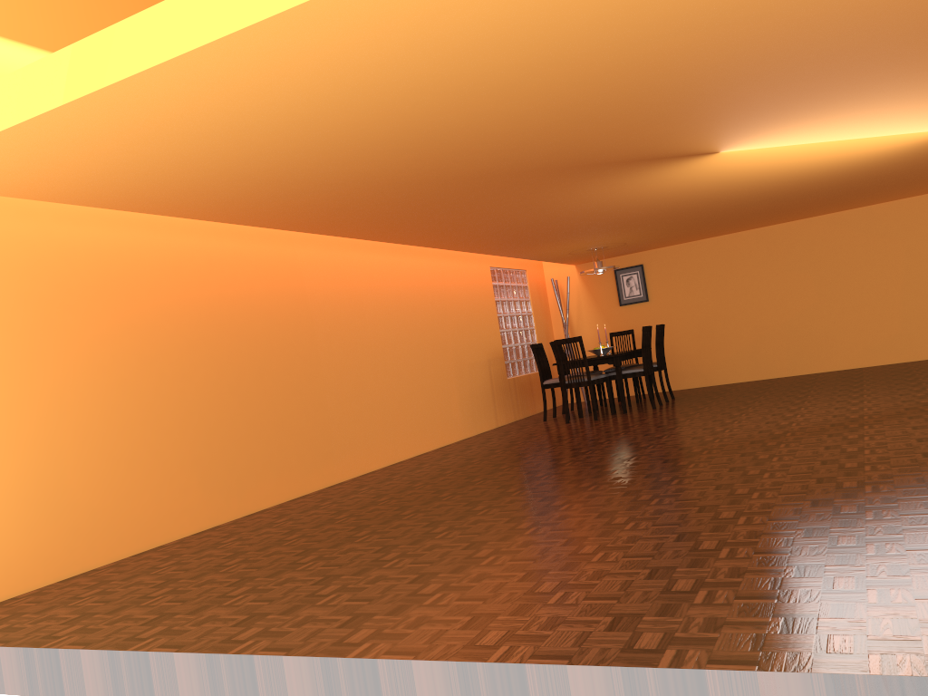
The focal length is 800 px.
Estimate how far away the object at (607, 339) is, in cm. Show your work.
Endpoints: (604, 324), (609, 354)
Actual size ≈ 33.0 cm
Size in pixels = √((609 − 604)² + (354 − 324)²) = 30 px
Distance from the camera = focal length × actual size / size in pixels = 800 × 33.0 / 30 = 880.0 cm
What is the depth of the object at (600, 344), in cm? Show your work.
Endpoints: (597, 324), (602, 355)
Actual size ≈ 31.8 cm
Size in pixels = √((602 − 597)² + (355 − 324)²) = 31 px
Distance from the camera = focal length × actual size / size in pixels = 800 × 31.8 / 31 = 820.6 cm
